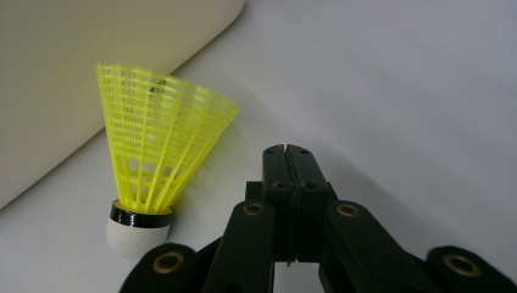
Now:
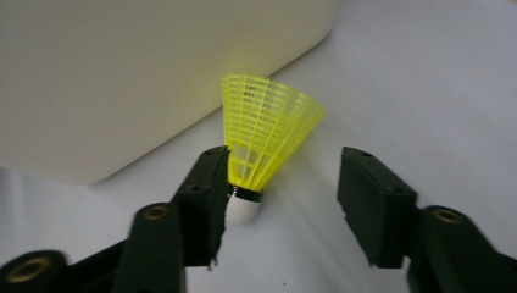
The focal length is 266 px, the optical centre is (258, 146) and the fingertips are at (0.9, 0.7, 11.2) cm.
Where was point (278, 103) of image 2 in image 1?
[169, 102]
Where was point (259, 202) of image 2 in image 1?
[164, 226]
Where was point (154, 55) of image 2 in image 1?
out of view
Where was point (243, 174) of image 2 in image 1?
[138, 195]
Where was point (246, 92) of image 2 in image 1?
[125, 89]
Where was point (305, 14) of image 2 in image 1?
out of view
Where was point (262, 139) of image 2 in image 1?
[156, 150]
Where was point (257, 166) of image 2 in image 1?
[156, 184]
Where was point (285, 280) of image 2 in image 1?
out of view
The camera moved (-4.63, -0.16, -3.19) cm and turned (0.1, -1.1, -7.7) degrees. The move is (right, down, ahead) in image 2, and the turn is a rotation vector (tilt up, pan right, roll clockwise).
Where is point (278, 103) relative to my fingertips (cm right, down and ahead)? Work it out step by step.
Match in image 1: (169, 102)
Lens distortion: small
Corrected for the turn = (169, 102) rotated by (-0.1, 1.1, 7.7) degrees = (181, 92)
Disparity in x = 181 - 278 = -97 px
Pixels from centre = 181 - 258 = -77 px
Depth = (focal length * move right - pixels from centre * move ahead) / disparity = (266 * (-4.63) - (-77) * (-3.19)) / (-97) = (-1231.58 - 245.63) / (-97) = -1477.21 / (-97) = 15.2 cm
Right of the camera = (x - centre x) * depth / focal length = (278 - 258) * 15.2 / 266 = 1.1 cm
Down from the camera = (y - centre y) * depth / focal length = (103 - 146) * 15.2 / 266 = -2.5 cm
Offset = (right, down, depth) - fingertips = (1.1, -2.5, 15.2) - (0.9, 0.7, 11.2) = (0.2, -3.2, 4.0) cm
Between the fingers? no
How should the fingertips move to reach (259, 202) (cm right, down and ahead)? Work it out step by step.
Match in image 1: (164, 226)
Lens distortion: small
Corrected for the turn = (164, 226) rotated by (-0.1, 1.1, 7.7) degrees = (160, 213)
Disparity in x = 160 - 259 = -99 px
Pixels from centre = 160 - 258 = -98 px
Depth = (focal length * move right - pixels from centre * move ahead) / disparity = (266 * (-4.63) - (-98) * (-3.19)) / (-99) = (-1231.58 - 312.62) / (-99) = -1544.2 / (-99) = 15.6 cm
Right of the camera = (x - centre x) * depth / focal length = (259 - 258) * 15.6 / 266 = 0.1 cm
Down from the camera = (y - centre y) * depth / focal length = (202 - 146) * 15.6 / 266 = 3.3 cm
Offset = (right, down, depth) - fingertips = (0.1, 3.3, 15.6) - (0.9, 0.7, 11.2) = (-0.8, 2.6, 4.4) cm
Between the fingers? no
